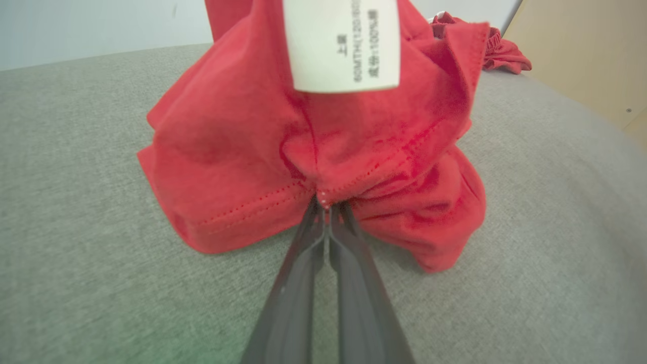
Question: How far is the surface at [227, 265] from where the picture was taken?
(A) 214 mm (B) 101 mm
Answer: (B)

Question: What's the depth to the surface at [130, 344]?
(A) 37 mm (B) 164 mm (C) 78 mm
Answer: (C)

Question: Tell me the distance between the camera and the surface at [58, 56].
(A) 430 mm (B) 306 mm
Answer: (B)

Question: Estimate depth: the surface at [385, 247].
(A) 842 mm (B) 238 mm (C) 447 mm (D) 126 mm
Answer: (D)

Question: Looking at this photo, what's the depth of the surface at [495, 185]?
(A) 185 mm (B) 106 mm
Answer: (A)

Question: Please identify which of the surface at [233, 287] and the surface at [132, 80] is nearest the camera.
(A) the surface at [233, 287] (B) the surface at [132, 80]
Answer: (A)

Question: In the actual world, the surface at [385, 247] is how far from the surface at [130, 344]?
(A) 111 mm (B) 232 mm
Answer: (A)

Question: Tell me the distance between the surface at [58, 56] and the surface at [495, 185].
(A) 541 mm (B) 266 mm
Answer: (A)

